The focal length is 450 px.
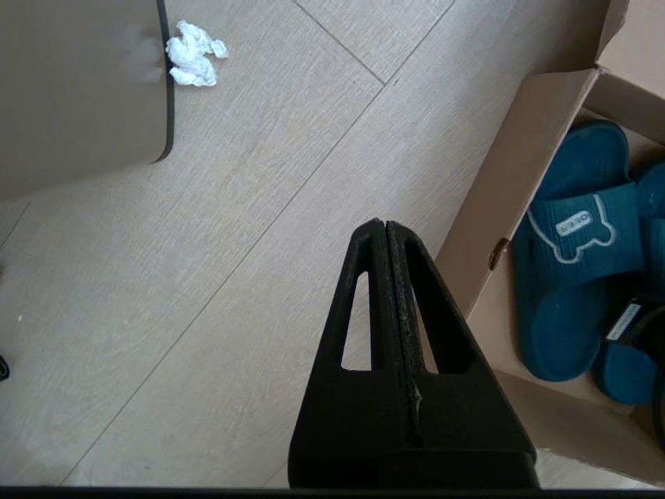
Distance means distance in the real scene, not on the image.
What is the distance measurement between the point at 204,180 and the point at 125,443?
0.350 metres

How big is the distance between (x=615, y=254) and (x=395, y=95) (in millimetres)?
264

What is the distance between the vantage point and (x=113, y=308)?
513 mm

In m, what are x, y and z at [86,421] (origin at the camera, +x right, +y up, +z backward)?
(-0.303, -0.212, -0.553)

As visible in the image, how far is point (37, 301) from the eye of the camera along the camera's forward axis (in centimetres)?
50.9

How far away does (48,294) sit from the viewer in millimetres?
508

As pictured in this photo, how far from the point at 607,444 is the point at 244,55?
0.550m

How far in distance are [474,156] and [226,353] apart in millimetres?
358

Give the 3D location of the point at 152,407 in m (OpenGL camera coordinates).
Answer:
(-0.219, -0.192, -0.548)

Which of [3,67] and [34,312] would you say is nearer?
[3,67]

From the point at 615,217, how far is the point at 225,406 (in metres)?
0.477

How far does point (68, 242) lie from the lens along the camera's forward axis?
0.492m

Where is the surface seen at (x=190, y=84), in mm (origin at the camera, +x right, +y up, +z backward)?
(-142, 165, -455)

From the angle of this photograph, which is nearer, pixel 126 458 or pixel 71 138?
pixel 71 138

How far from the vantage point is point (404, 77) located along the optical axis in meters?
0.451

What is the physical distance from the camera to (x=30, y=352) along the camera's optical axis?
527 mm

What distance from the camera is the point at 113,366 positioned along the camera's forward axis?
0.533 meters

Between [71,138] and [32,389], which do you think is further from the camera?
[32,389]

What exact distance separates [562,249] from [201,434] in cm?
46.9

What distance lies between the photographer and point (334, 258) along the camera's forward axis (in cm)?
50.1

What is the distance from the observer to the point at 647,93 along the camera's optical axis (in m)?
0.339
